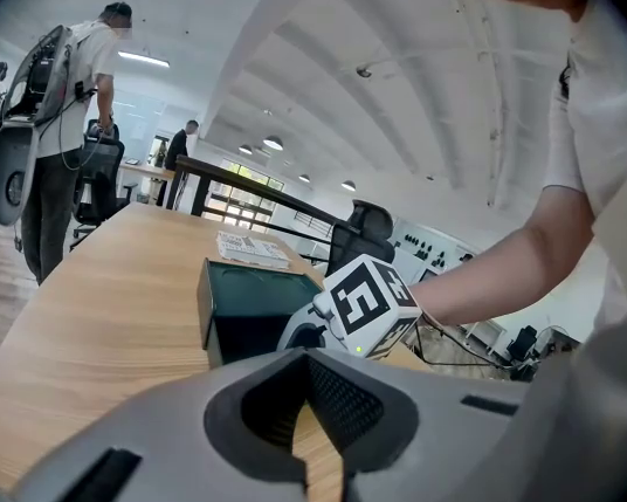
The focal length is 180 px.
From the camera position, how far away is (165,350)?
164mm

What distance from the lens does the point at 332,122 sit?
440.3 centimetres

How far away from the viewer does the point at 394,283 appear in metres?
0.16

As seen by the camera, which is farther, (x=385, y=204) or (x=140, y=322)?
(x=385, y=204)

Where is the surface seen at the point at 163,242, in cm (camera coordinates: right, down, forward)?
(-41.9, -3.0, 39.9)

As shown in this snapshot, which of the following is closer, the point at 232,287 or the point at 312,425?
the point at 312,425

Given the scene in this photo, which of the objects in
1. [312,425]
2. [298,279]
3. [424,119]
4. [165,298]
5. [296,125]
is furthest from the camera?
[296,125]

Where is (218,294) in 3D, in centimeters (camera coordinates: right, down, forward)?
(-13.8, 6.2, 23.1)

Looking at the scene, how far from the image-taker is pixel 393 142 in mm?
4213

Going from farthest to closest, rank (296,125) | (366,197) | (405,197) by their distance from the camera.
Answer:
(366,197) → (405,197) → (296,125)

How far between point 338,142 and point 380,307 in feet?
20.17

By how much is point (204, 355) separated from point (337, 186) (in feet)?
24.20

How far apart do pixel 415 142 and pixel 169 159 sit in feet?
17.73

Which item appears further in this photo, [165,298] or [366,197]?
[366,197]

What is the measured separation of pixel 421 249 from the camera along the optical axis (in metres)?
6.40

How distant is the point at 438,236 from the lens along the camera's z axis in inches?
235.77

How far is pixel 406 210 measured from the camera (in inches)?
229.19

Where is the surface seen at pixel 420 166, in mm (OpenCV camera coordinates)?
(3352, -2656, 4897)

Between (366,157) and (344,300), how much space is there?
261.79 inches

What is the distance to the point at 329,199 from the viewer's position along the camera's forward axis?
7.12 m

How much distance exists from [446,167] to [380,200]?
2718 mm

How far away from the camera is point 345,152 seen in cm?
560.0

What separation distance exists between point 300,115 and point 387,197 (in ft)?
13.17
